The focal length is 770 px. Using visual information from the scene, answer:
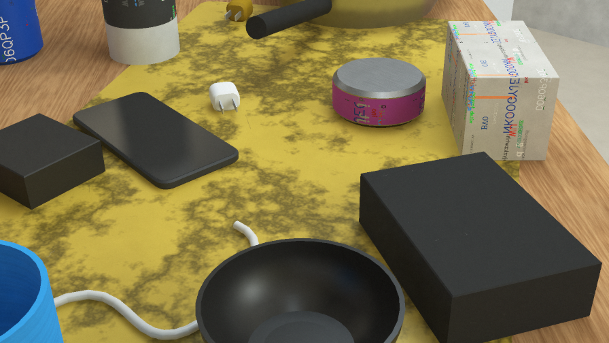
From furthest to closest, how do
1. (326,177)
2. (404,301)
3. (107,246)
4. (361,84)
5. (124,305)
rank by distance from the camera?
(361,84) → (326,177) → (107,246) → (124,305) → (404,301)

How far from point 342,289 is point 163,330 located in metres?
0.110

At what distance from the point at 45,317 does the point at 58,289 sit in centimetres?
16.3

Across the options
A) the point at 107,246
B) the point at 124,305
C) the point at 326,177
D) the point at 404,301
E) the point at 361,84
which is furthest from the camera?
the point at 361,84

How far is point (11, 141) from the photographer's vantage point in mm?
604

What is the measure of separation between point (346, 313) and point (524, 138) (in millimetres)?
245

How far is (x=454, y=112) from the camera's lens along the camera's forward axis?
2.176 feet

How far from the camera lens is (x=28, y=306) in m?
0.388

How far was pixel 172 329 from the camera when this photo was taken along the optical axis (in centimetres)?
45.4

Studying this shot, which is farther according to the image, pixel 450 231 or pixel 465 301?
pixel 450 231

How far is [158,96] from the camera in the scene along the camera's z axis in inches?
29.18

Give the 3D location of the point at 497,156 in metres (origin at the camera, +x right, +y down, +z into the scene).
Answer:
(0.158, -0.013, 0.627)

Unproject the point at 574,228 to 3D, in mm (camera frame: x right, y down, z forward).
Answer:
(194, 41, 550)

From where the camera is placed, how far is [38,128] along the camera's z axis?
623mm

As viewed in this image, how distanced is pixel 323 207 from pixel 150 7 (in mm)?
330

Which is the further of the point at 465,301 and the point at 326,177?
the point at 326,177

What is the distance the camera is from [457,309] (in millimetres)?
428

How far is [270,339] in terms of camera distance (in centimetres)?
44.8

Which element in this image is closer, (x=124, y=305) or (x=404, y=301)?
(x=404, y=301)

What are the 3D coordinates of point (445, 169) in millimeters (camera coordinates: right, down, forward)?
(99, -1, 537)

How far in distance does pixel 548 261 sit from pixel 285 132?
11.49 inches

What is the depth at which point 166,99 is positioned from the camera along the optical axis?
28.92 inches

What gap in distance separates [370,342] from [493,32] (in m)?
0.346
